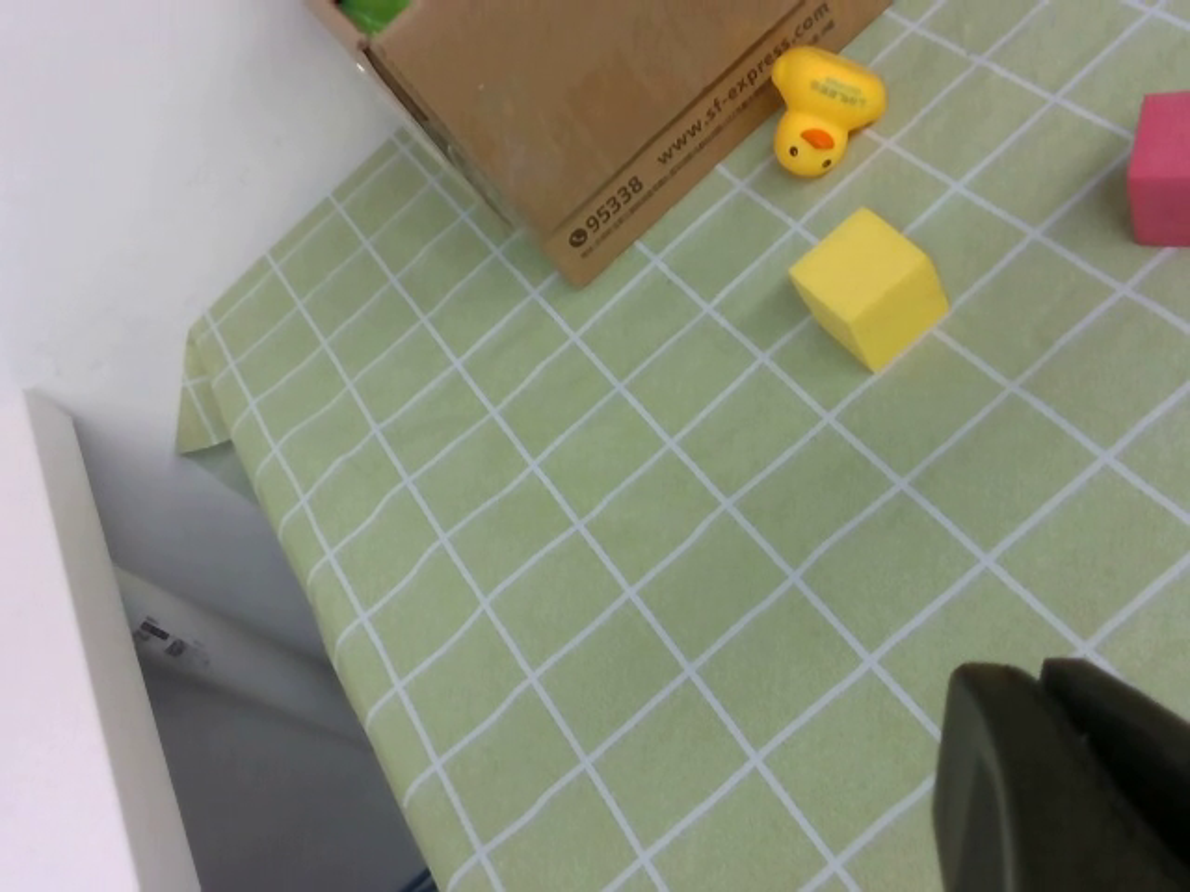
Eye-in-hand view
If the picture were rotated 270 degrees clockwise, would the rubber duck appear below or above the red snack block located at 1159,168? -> below
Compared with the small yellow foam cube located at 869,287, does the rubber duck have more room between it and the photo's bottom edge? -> yes
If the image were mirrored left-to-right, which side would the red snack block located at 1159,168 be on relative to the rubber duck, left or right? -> left
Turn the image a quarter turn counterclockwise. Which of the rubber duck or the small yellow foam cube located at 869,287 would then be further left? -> the rubber duck
